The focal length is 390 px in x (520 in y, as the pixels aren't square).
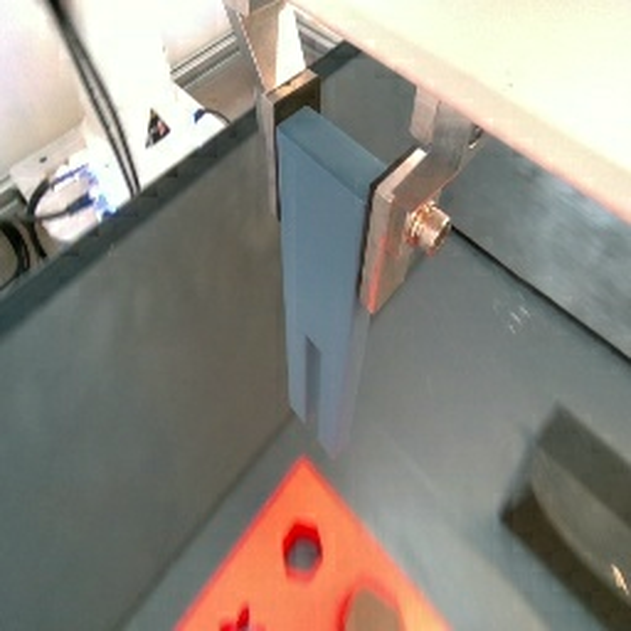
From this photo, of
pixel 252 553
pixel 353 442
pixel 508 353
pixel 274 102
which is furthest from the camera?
pixel 508 353

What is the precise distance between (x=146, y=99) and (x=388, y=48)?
18.12 inches

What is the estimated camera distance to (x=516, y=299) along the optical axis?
499 mm

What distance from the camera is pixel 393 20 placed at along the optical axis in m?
0.077

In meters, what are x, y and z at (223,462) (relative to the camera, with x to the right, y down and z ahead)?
(-0.086, 0.109, 0.389)

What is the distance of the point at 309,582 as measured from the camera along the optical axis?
31.5 cm

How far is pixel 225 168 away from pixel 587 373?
446 millimetres

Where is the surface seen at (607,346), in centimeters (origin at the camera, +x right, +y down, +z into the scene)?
(36.4, 2.6, 46.4)

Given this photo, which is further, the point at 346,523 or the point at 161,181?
the point at 161,181

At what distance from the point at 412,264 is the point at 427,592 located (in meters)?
0.302

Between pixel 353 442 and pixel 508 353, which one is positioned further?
pixel 508 353

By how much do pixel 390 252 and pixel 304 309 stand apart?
0.209ft

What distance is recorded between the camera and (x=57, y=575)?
0.315 metres

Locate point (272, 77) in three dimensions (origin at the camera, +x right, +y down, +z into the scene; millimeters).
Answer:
(-12, -59, 125)

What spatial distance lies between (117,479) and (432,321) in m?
0.372

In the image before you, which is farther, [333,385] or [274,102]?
[333,385]

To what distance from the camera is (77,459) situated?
32.0 centimetres

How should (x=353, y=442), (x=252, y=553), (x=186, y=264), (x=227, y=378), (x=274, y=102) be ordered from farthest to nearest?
(x=353, y=442) → (x=227, y=378) → (x=186, y=264) → (x=252, y=553) → (x=274, y=102)

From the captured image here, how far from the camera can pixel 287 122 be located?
13.0 centimetres

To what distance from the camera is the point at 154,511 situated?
0.354 m

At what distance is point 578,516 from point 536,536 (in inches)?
1.91

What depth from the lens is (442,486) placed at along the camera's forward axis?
0.397 m

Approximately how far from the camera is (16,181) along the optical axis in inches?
24.07
